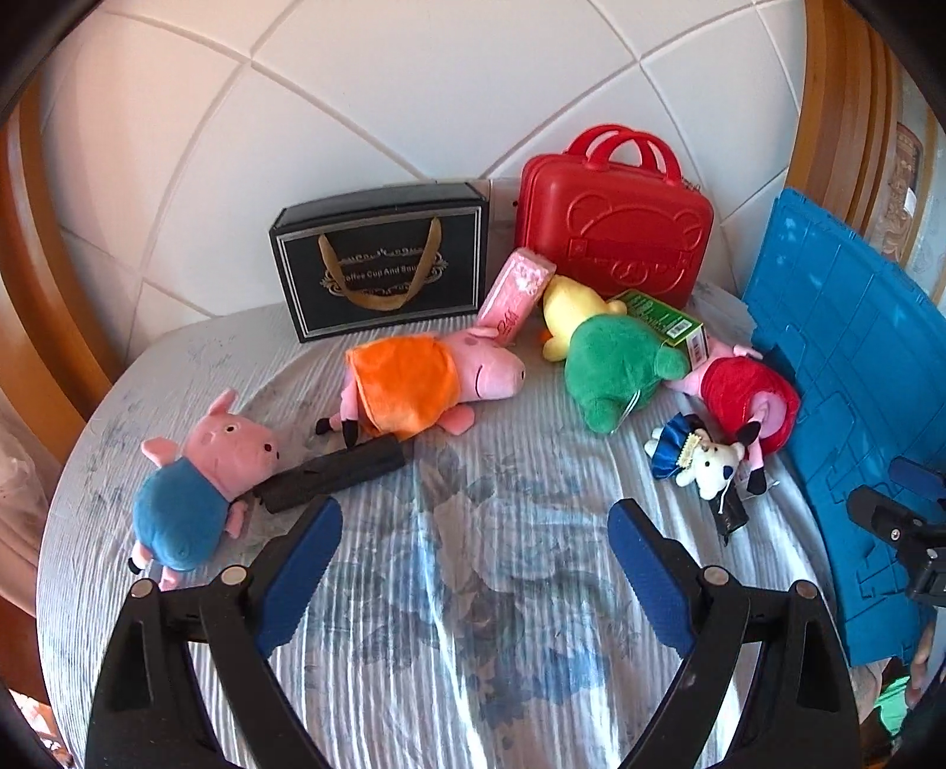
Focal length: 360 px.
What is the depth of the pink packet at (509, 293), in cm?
39.8
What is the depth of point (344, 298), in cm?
44.3
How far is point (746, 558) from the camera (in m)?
0.271
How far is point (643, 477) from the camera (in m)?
0.345
